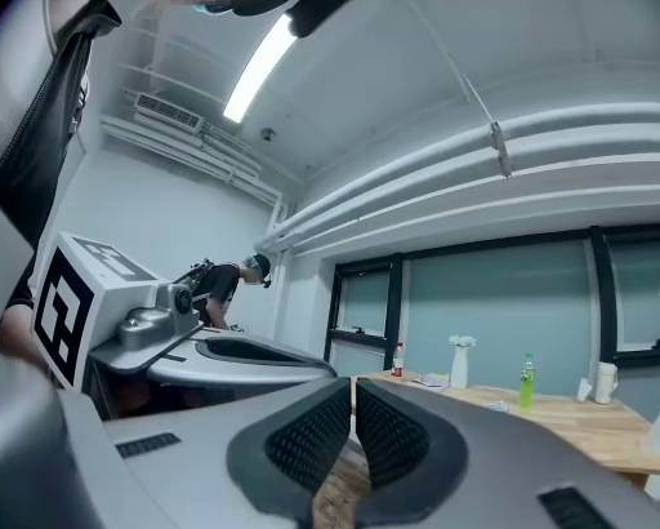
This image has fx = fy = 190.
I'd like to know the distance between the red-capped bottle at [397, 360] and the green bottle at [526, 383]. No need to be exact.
Best guess: 0.7 m.
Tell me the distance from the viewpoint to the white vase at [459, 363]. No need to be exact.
I'd say 0.8 m.
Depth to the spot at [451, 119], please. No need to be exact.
I'd say 1.5 m.
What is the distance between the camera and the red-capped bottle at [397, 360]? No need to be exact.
Close to 1.0 m.
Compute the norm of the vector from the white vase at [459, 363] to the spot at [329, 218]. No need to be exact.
About 1.4 m, straight-line.
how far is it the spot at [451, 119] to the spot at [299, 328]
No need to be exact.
2.7 m or so.
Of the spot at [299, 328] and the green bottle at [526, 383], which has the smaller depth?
the green bottle at [526, 383]
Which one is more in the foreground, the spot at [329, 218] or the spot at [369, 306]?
That would be the spot at [329, 218].
